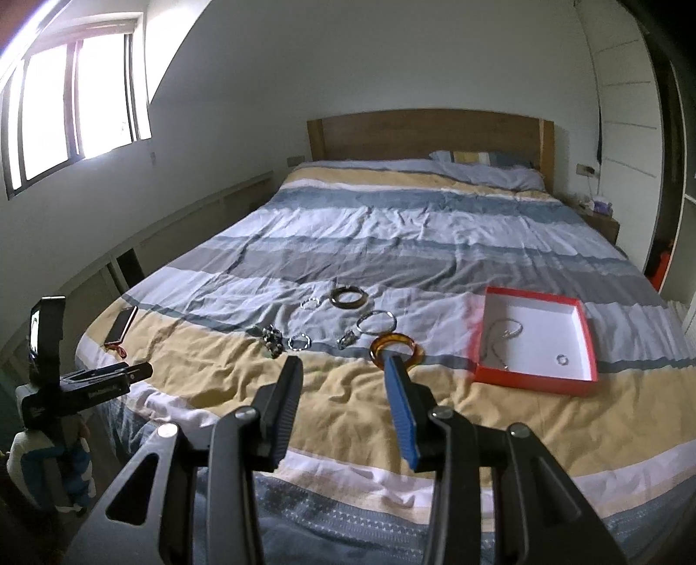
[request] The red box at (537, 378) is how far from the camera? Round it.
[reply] Looks like 29 centimetres.
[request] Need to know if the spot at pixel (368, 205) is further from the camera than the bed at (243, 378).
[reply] yes
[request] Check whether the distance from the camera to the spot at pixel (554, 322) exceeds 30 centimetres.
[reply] yes
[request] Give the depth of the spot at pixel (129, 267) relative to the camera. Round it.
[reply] Looks like 112 centimetres.
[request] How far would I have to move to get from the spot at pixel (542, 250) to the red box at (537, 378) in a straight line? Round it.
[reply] The distance is about 52 centimetres.
